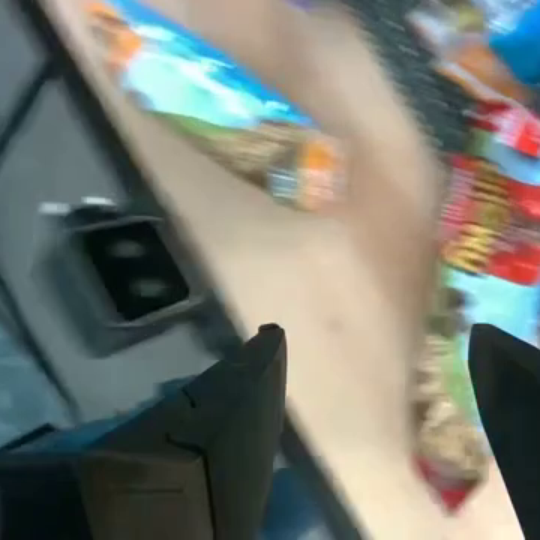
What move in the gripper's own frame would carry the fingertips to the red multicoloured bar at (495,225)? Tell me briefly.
Head 1.3 inches to the right, 0.7 inches up and 1.5 inches forward.
